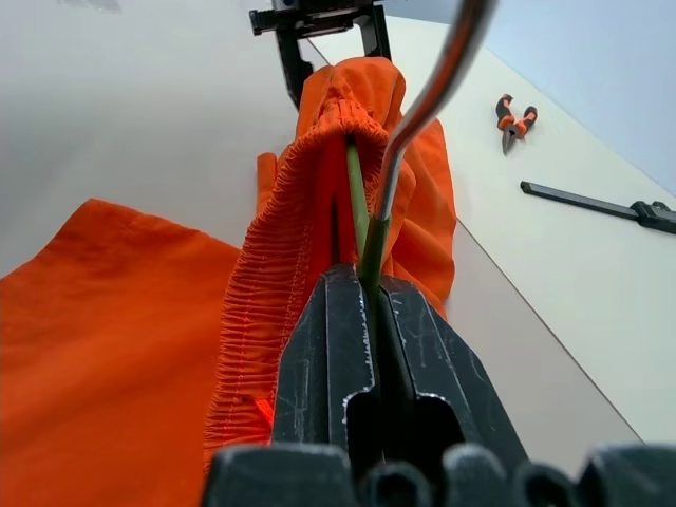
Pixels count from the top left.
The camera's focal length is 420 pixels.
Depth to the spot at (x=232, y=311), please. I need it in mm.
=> Approx. 132mm.
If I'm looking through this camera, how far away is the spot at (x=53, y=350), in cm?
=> Approx. 19.7cm.
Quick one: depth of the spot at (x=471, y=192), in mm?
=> Approx. 404mm.
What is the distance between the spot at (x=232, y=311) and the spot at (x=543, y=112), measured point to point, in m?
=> Approx. 0.617m.
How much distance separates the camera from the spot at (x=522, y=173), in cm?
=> Approx. 45.7cm.
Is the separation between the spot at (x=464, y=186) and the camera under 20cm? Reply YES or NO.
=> NO.
